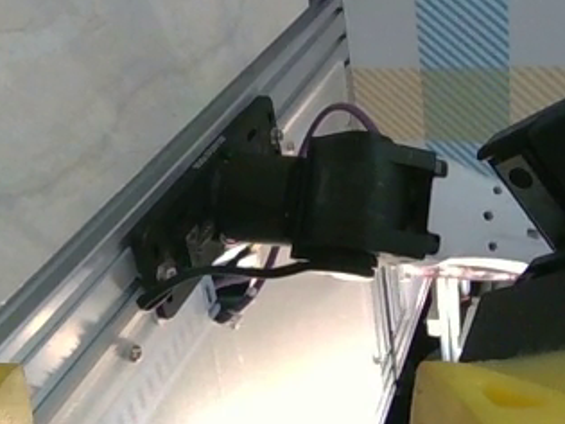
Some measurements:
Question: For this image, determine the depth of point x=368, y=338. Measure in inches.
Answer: 36.7

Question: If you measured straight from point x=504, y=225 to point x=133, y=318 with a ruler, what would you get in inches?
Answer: 9.1

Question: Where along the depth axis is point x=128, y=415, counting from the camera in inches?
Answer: 17.3

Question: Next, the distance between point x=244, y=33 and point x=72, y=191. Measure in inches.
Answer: 8.8

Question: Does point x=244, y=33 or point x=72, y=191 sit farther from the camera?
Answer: point x=244, y=33

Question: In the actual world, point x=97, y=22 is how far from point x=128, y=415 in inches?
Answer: 9.3

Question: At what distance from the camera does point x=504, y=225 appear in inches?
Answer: 17.4

